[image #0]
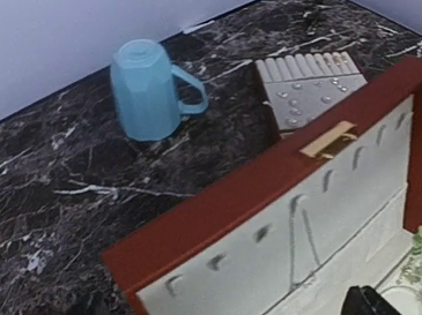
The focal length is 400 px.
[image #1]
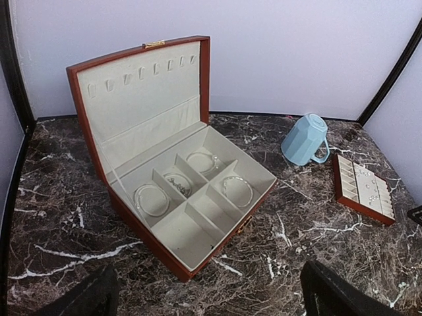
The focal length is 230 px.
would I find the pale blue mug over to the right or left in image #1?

Right.

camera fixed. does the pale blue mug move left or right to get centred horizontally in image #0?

Right.

